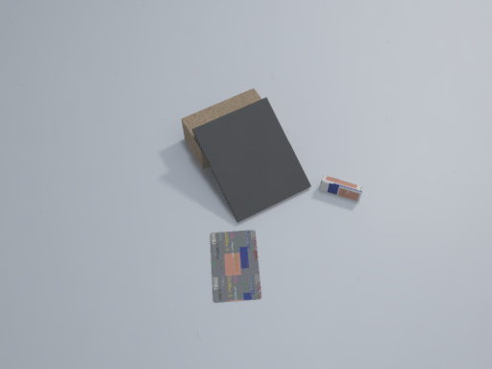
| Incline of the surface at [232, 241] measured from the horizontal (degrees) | 0 |
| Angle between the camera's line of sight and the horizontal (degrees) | 58 |
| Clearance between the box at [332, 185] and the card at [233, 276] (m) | 0.099 |
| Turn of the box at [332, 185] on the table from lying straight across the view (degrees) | 20 |
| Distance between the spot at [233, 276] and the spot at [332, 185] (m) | 0.162 |
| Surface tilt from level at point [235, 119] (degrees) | 25 |
